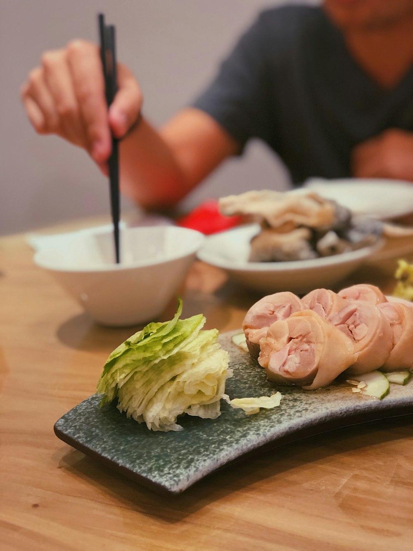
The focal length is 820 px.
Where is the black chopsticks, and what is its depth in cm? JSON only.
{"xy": [111, 92], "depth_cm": 72.0}
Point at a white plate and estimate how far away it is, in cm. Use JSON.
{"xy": [277, 272], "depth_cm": 71.1}
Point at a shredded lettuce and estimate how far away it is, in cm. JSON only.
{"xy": [167, 373], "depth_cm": 52.4}
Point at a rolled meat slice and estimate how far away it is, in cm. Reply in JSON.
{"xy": [305, 351], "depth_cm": 53.8}
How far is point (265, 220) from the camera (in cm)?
73.2
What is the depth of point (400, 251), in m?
0.840
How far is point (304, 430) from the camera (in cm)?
52.0
